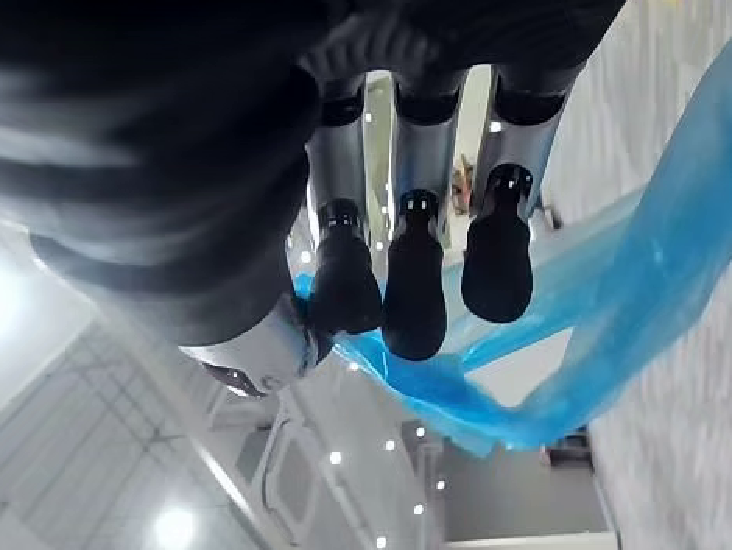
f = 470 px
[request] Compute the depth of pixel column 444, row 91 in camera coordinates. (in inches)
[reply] 3.8 in
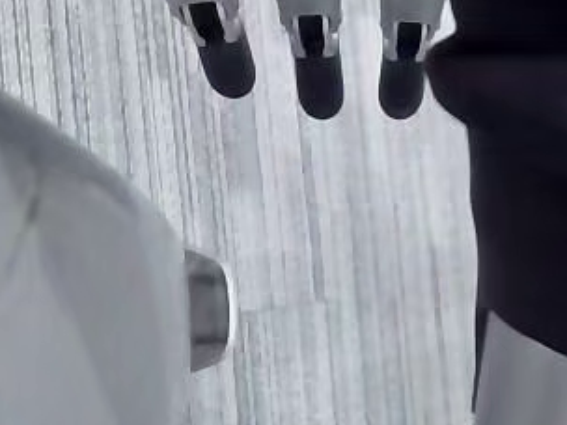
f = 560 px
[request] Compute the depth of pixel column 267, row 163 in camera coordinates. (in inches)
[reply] 21.1 in
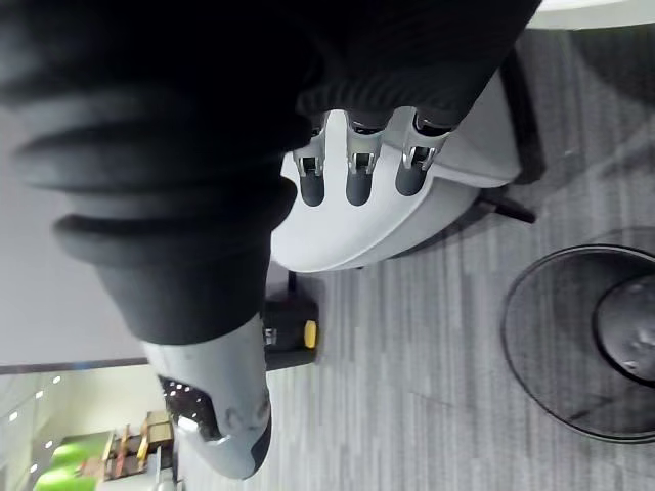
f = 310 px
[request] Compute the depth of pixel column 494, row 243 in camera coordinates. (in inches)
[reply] 29.2 in
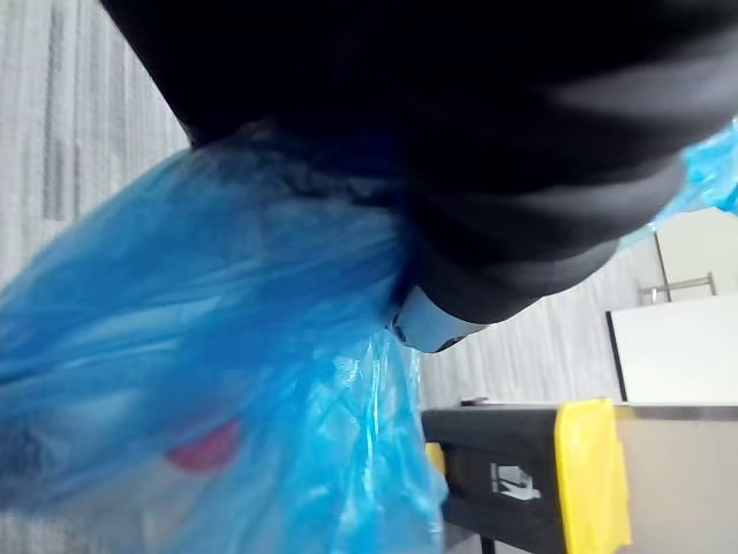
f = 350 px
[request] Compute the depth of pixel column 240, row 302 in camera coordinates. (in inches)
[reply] 4.1 in
